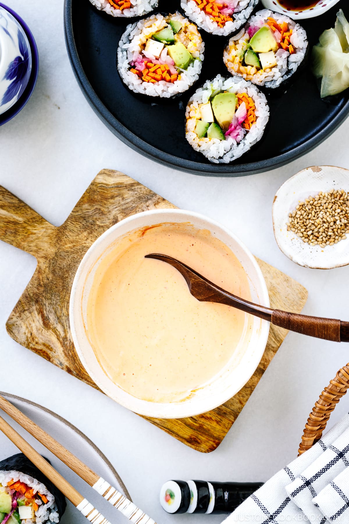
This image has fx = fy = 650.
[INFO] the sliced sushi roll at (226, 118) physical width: 5 cm
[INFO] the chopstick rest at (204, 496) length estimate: 6 cm
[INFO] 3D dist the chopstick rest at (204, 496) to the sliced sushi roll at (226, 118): 23 cm
